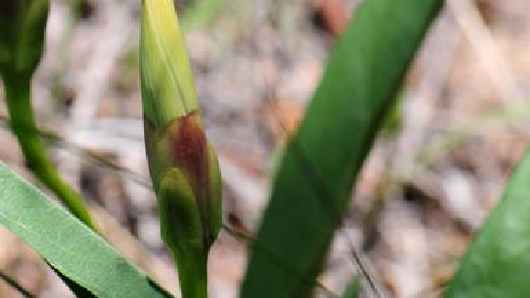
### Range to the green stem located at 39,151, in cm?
26.9

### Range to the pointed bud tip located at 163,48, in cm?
23.0

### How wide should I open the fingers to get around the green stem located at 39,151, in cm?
0.3

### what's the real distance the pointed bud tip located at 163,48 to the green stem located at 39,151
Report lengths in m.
0.046

